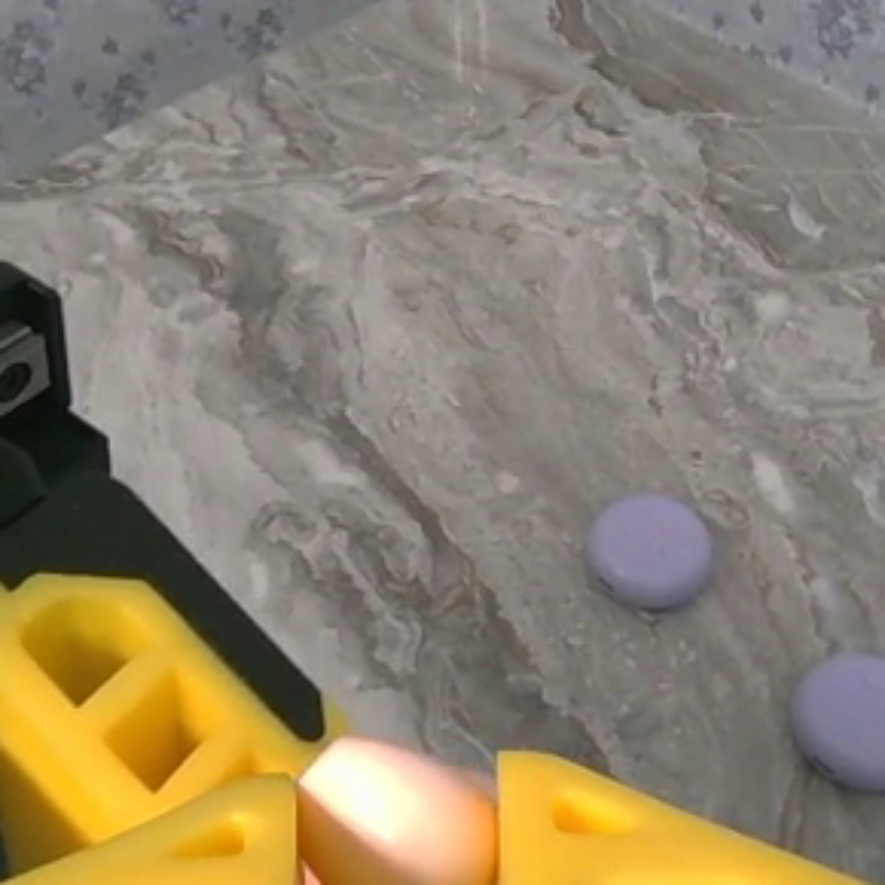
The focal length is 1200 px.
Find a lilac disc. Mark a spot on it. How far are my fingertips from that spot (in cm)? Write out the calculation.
Where the fingertips would meet: pixel (395, 827), depth ≈ 9.3 cm
Lilac disc: pixel (862, 712), depth ≈ 42.3 cm
Forward = object depth - fingertip depth = 42.3 - 9.3 = 33.0 cm
Right of the fingertips ≈ 17.0 cm
Down from the fingertips ≈ 8.4 cm
Straight-line distance = sqrt(forward^2 + right^2 + down^2) = sqrt(33.0^2 + 17.0^2 + 8.4^2) = 38.1 cm
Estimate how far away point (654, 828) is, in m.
0.079
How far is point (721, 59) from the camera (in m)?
0.741
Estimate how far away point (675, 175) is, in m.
0.665
